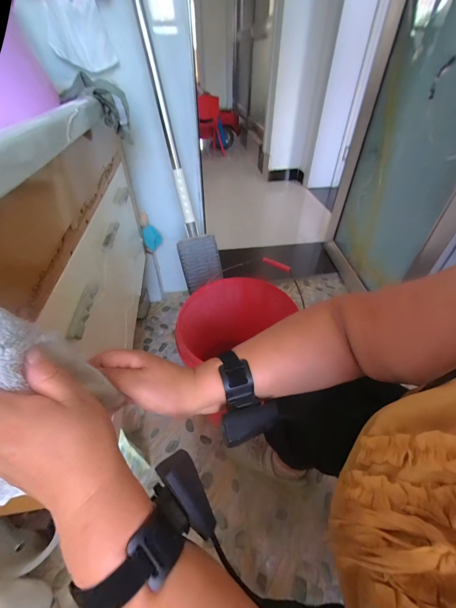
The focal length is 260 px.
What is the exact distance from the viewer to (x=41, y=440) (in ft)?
0.614

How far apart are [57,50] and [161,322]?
89.1 cm

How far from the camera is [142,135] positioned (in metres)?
0.860

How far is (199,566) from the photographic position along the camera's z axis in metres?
0.205

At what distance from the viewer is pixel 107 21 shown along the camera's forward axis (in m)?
0.683

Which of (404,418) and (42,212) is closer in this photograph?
(404,418)

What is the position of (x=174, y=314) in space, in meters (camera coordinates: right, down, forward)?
(-0.236, 0.045, 1.171)

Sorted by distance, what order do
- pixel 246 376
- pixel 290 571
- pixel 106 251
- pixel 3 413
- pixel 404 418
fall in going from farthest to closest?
pixel 290 571 > pixel 106 251 > pixel 246 376 > pixel 404 418 > pixel 3 413

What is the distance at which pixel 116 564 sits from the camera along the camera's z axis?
0.178 meters

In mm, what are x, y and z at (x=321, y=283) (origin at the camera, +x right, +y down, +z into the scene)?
(460, -101, 1301)

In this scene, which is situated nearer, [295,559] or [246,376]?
[246,376]

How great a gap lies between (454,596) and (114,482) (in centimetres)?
23.6

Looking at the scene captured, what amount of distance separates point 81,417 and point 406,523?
0.256 metres

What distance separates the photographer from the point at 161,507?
0.730ft

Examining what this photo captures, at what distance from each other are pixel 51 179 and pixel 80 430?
735mm

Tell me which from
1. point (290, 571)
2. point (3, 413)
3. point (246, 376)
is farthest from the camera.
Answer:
point (290, 571)

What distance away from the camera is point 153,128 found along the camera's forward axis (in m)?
0.848

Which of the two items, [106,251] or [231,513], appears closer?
[106,251]

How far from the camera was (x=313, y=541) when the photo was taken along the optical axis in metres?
0.636

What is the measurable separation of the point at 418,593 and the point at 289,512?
0.600 metres

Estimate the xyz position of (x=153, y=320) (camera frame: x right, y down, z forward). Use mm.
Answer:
(-328, 74, 1160)

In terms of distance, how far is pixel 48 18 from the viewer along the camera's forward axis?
639mm

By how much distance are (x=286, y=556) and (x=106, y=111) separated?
3.440ft
